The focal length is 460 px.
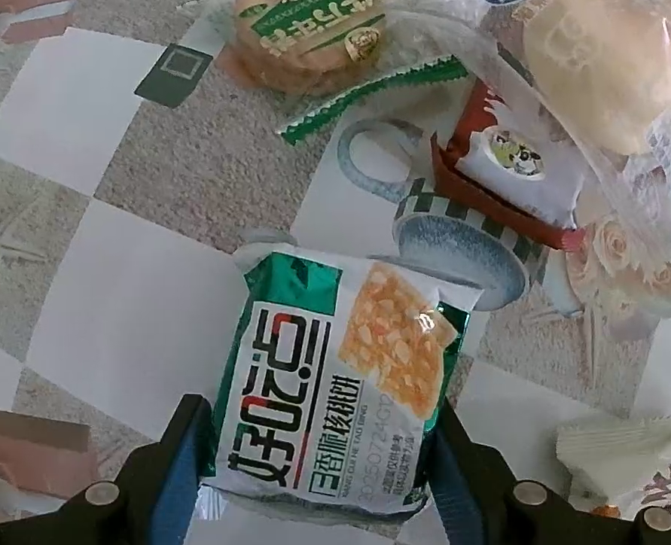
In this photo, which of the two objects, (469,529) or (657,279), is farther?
(657,279)

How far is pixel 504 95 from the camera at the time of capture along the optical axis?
107 millimetres

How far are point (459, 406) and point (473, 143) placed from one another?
76 mm

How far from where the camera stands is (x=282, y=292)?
0.108 m

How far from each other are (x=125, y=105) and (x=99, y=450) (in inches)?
4.61

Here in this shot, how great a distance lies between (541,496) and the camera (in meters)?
0.076

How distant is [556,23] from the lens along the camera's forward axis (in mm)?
82

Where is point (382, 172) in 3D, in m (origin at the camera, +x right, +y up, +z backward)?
(0.015, 0.031, -0.143)

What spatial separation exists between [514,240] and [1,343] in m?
0.176

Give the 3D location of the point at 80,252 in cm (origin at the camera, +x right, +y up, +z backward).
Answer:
(-8.3, 0.7, -13.4)

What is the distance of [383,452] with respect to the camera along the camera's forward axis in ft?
0.327

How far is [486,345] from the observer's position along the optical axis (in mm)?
135

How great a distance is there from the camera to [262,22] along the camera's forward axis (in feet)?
0.416

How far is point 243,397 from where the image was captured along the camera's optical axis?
0.102 meters

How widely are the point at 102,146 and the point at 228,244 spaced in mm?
59

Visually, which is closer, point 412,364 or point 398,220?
point 412,364
